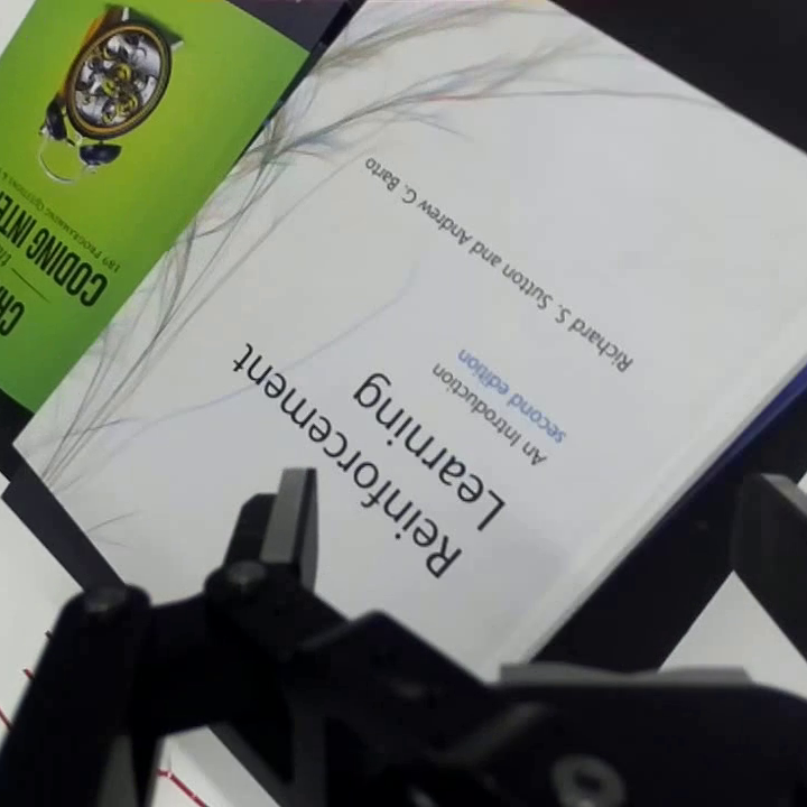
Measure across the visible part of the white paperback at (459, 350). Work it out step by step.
True size ≈ 18.3 cm
Opposite edges: (235, 170), (661, 512)
Size in pixels = √((661 - 235)² + (512 - 170)²) = 546 px
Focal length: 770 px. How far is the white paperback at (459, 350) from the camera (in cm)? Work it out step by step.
Depth = focal length × true size / size in pixels = 770 × 18.3 / 546 = 25.8 cm
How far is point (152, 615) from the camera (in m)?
0.11
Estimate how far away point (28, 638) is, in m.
0.43
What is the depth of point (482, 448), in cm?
23.2
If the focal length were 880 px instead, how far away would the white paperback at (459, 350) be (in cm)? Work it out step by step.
Depth = focal length × true size / size in pixels = 880 × 18.3 / 546 = 29.5 cm
